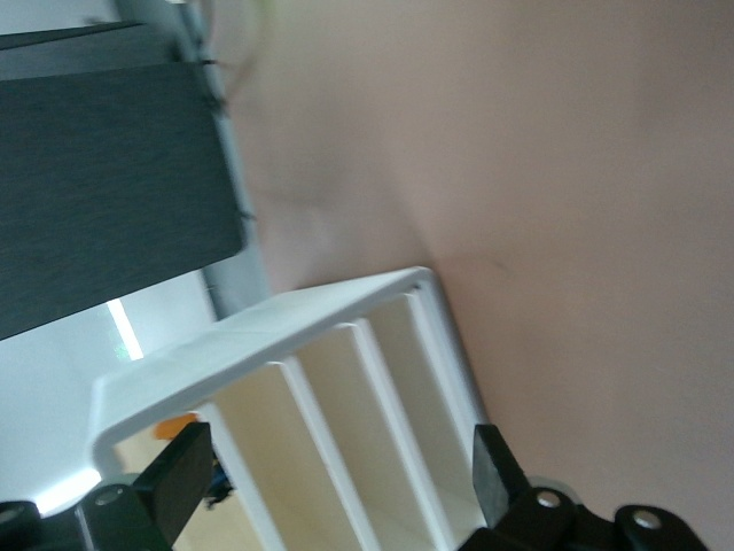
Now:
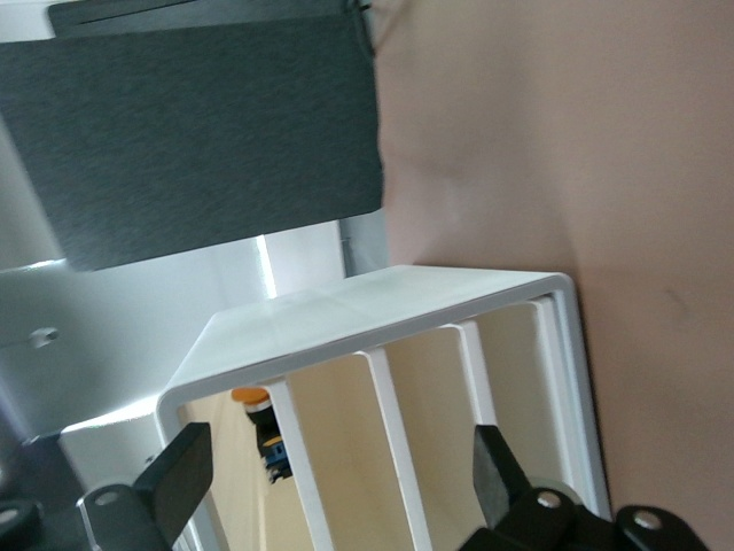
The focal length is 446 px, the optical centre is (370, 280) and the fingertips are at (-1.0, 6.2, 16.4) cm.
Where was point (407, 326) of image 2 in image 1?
[310, 331]
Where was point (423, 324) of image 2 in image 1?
[324, 326]
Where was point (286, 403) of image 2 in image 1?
[217, 421]
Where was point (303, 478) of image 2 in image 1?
[245, 488]
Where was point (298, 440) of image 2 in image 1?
[234, 454]
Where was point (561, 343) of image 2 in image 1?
[433, 322]
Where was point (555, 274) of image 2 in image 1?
[418, 268]
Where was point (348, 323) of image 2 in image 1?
[255, 341]
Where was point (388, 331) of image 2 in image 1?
[296, 338]
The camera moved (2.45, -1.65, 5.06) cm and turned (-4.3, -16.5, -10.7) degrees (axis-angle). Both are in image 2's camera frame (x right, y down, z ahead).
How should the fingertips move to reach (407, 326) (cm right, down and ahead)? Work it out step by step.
In image 1: (310, 331)
Lens distortion: small
With the camera's turn undone = (310, 331) rotated by (4.3, 16.5, 10.7) degrees = (433, 297)
Shift in y = 297 - 326 = -29 px
Pixels from centre = 297 - 280 = 17 px
Depth = (focal length × move down - pixels from centre × move ahead) / shift = (446 × (-1.65) - 17 × 5.06) / (-29) = (-735.9 - 86.02) / (-29) = -821.92 / (-29) = 28.3 cm
Right of the camera = (x - centre x) × depth / focal length = (407 - 370) × 28.3 / 446 = 2.3 cm
Down from the camera = (y - centre y) × depth / focal length = (326 - 280) × 28.3 / 446 = 2.9 cm
Offset = (right, down, depth) - fingertips = (2.3, 2.9, 28.3) - (-1.0, 6.2, 16.4) = (3.3, -3.3, 11.9) cm
Between the fingers? no
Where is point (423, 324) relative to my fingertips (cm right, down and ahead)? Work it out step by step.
In image 1: (324, 326)
Lens distortion: small
With the camera's turn undone = (324, 326) rotated by (4.3, 16.5, 10.7) degrees = (448, 295)
Shift in y = 295 - 324 = -29 px
Pixels from centre = 295 - 280 = 15 px
Depth = (focal length × move down - pixels from centre × move ahead) / shift = (446 × (-1.65) - 15 × 5.06) / (-29) = (-735.9 - 75.9) / (-29) = -811.8 / (-29) = 28.0 cm
Right of the camera = (x - centre x) × depth / focal length = (423 - 370) × 28.0 / 446 = 3.3 cm
Down from the camera = (y - centre y) × depth / focal length = (324 - 280) × 28.0 / 446 = 2.8 cm
Offset = (right, down, depth) - fingertips = (3.3, 2.8, 28.0) - (-1.0, 6.2, 16.4) = (4.3, -3.4, 11.6) cm
Between the fingers? no
